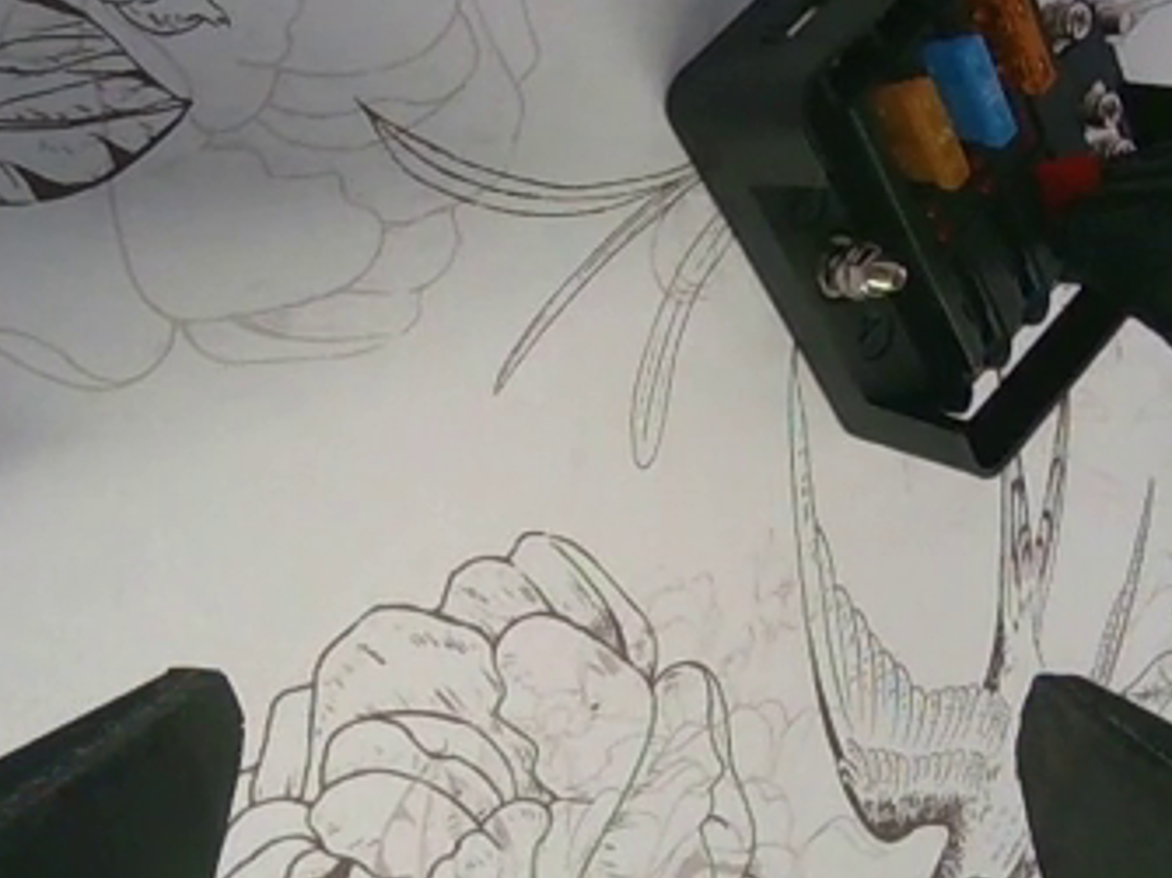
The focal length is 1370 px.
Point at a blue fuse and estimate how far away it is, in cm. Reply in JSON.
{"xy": [963, 71], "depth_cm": 21.5}
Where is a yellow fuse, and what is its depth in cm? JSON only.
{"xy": [907, 110], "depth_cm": 21.4}
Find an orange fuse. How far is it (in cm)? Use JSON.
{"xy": [1002, 12], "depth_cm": 22.2}
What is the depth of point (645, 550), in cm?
24.5
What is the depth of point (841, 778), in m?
0.295
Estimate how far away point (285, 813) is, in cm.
21.6
